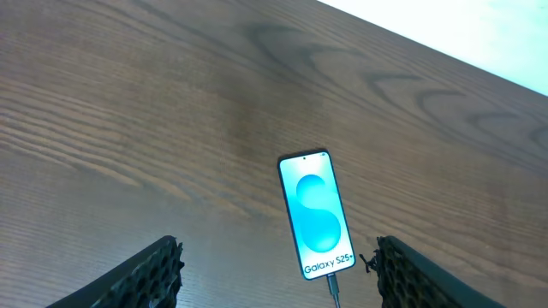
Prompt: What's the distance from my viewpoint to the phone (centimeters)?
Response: roughly 35.9 centimetres

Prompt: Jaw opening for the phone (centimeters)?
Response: roughly 7.4 centimetres

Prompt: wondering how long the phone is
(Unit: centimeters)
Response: roughly 16.1 centimetres

